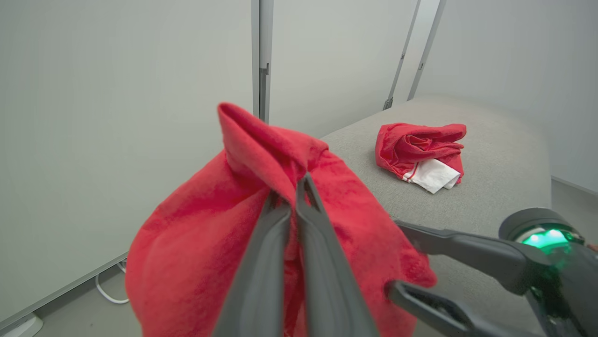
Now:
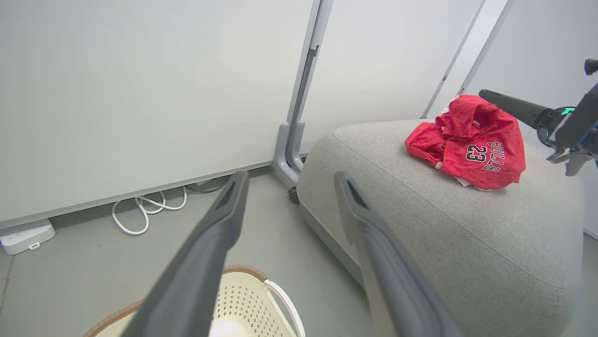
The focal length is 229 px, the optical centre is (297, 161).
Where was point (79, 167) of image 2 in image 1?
[46, 256]
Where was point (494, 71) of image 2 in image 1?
[448, 43]
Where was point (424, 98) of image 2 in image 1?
[387, 80]
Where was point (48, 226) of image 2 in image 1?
[33, 319]
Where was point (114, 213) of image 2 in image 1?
[98, 285]
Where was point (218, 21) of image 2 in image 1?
[152, 72]
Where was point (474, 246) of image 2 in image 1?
[450, 260]
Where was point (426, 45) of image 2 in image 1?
[378, 30]
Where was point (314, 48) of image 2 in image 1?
[264, 67]
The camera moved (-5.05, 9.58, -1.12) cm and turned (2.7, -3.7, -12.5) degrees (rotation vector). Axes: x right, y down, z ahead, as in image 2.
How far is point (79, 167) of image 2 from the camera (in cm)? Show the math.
Same point in image 1: (46, 256)
Lens distortion: too large to triangulate
Estimated depth ≈ 49.5 cm
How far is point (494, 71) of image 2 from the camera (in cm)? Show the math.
Same point in image 1: (448, 43)
Lens distortion: too large to triangulate
Estimated depth ≈ 116.3 cm
